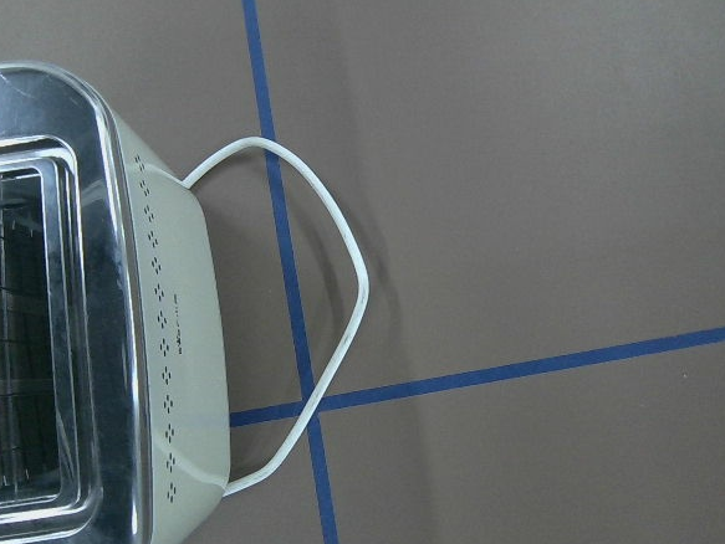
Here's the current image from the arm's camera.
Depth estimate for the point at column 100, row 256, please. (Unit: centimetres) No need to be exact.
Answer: about 25 cm
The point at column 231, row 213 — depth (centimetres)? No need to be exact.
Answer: about 44 cm
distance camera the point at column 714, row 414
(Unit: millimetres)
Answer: about 412 mm
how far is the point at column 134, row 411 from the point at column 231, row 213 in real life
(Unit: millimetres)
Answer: about 225 mm
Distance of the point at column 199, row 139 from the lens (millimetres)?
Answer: about 447 mm
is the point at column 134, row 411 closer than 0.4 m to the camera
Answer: yes
